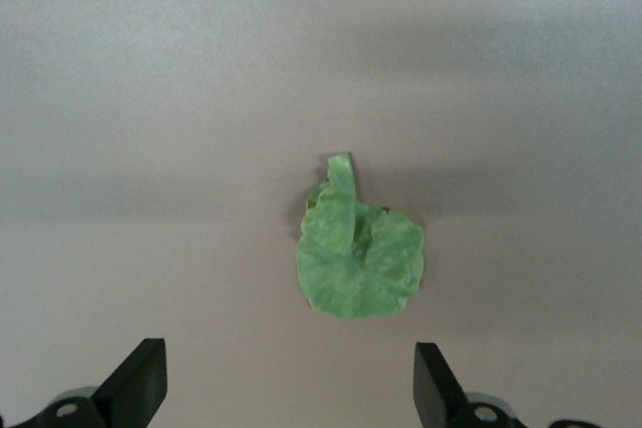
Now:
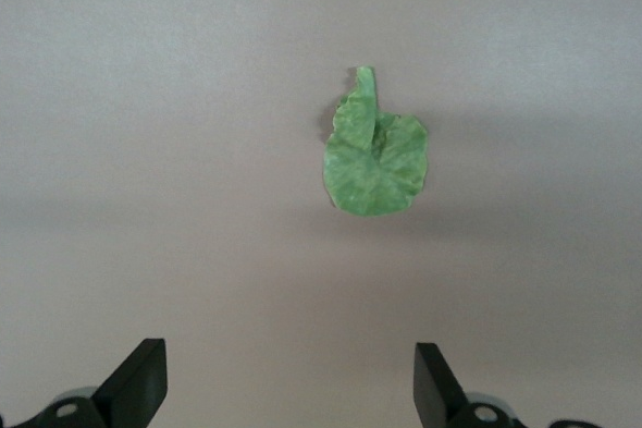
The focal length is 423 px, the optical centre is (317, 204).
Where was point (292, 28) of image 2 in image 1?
[244, 112]
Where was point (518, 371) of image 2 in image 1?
out of view
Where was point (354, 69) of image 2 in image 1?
[325, 157]
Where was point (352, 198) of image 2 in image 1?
[332, 302]
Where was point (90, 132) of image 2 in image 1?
[20, 237]
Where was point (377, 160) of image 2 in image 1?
[360, 261]
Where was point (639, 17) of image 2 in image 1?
out of view
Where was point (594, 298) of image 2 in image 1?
[635, 401]
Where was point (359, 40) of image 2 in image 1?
[332, 122]
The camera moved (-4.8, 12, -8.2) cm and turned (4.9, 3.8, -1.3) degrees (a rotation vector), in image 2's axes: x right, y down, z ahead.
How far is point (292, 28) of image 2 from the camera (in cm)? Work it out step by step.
Same point in image 1: (244, 112)
Lens distortion: small
Corrected for the turn = (244, 112) rotated by (-4.9, -3.8, 1.3) degrees = (218, 146)
Shift in y = 146 − 28 = 118 px
Pixels from centre = 146 − 204 = -58 px
Depth = (focal length × move down − pixels from centre × move ahead) ÷ shift = (423 × 12 − (-58) × (-8.2)) ÷ 118 = (5076 − 475.6) ÷ 118 = 4600.4 ÷ 118 = 39.0 cm
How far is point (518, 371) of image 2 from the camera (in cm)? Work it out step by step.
Same point in image 1: out of view, so can't triangulate
Depth by eye ≈ 51.0 cm
